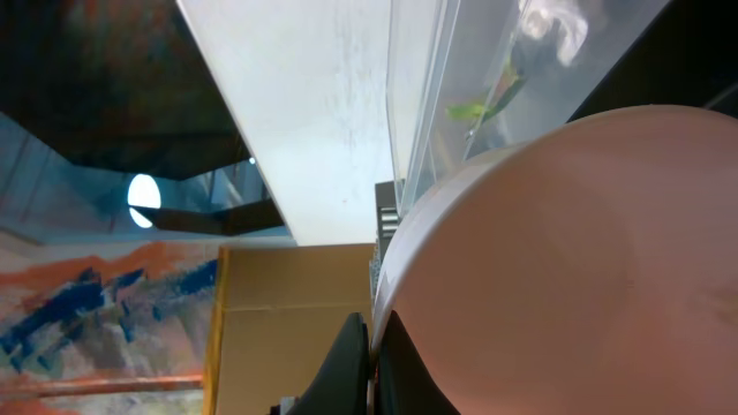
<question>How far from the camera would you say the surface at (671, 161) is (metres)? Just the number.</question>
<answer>0.104</answer>
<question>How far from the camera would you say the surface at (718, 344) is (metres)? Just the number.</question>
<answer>0.125</answer>
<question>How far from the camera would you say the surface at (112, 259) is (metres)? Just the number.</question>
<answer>1.314</answer>
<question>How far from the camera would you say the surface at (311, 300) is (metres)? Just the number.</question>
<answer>1.276</answer>
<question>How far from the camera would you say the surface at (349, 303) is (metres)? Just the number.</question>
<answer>1.265</answer>
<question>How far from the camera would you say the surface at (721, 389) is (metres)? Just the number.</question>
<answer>0.127</answer>
